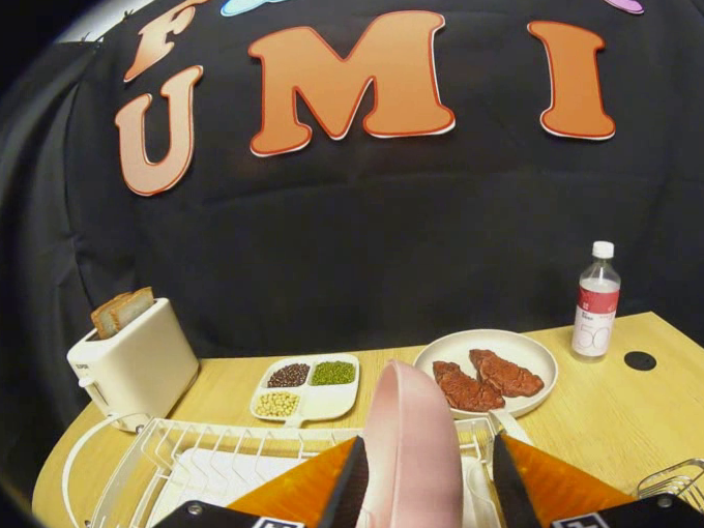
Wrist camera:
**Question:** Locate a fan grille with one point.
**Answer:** The camera can't see the fan grille from here.

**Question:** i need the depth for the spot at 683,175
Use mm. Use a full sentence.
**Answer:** The spot at 683,175 sits 409 mm from the camera.

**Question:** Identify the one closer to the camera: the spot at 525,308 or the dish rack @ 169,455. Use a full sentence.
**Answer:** Of the dish rack @ 169,455 and the spot at 525,308, the one nearer the lens is the dish rack @ 169,455.

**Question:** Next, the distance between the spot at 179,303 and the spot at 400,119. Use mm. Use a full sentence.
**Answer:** From the spot at 179,303 to the spot at 400,119 it is 638 mm.

